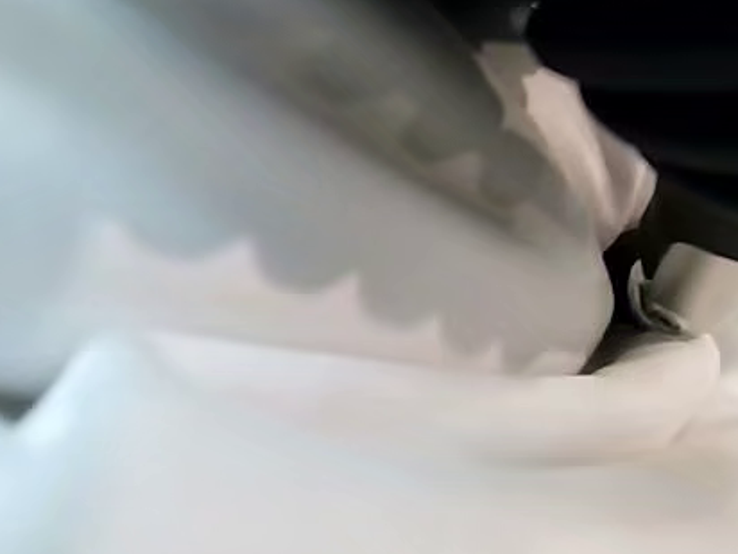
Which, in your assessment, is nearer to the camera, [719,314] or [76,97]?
[76,97]

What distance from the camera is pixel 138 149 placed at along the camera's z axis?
74 mm

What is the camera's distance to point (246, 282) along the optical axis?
79 millimetres

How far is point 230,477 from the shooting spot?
7.4 centimetres

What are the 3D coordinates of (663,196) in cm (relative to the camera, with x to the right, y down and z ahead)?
(5.1, -1.4, 9.2)

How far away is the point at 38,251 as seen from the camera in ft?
0.238

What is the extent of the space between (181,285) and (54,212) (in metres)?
0.016

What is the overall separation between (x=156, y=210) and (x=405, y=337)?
39 millimetres

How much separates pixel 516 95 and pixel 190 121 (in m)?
0.054

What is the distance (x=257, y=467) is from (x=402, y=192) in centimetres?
4.5

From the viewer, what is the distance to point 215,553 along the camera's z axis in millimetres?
69

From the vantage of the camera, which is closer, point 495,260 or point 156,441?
point 156,441

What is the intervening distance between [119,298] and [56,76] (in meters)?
0.027

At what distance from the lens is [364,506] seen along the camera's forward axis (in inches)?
3.09

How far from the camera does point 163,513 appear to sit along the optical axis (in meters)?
0.069

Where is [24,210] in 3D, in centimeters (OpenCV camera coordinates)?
(-3.9, -0.8, 7.1)

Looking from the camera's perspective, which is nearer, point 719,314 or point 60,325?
point 60,325

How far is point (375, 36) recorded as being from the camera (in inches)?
3.09

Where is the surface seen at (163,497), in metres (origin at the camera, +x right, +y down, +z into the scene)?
(-0.024, 0.026, 0.070)

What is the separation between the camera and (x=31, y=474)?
0.223ft
